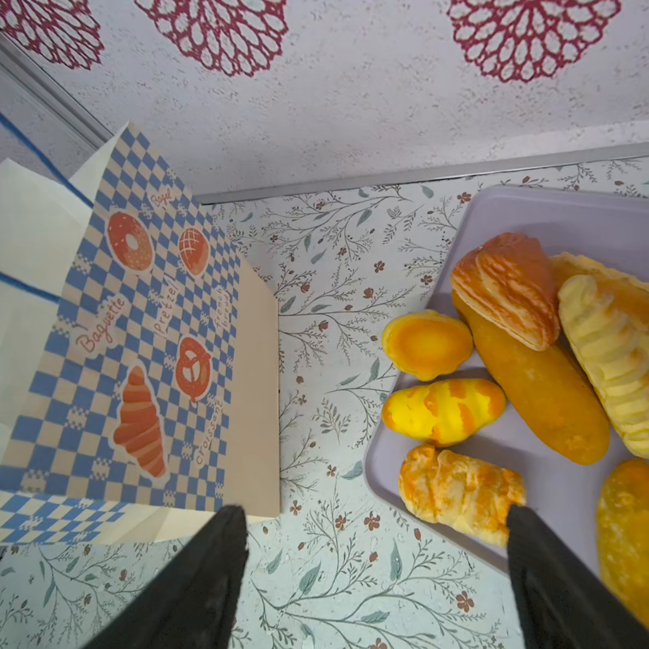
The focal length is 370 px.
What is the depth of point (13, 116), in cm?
58.5
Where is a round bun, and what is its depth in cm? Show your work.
Position in the image: (425, 343)
Opposite edges: (389, 358), (468, 328)
Size in pixels = sqrt((468 - 389)^2 + (358 - 328)^2) = 85 px
True size: about 8.6 cm
Depth = focal length * true size / size in pixels = 370 * 8.6 / 85 = 37.4 cm
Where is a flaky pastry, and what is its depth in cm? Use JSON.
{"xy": [460, 490], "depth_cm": 31.2}
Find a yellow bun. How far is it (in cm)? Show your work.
Position in the image: (443, 410)
Opposite edges: (387, 426), (506, 400)
Size in pixels = sqrt((506 - 387)^2 + (426 - 400)^2) = 122 px
True size: about 12.1 cm
Depth = focal length * true size / size in pixels = 370 * 12.1 / 122 = 36.7 cm
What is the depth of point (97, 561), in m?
0.478
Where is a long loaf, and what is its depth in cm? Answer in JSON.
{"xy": [536, 385], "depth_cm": 31.6}
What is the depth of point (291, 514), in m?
0.408
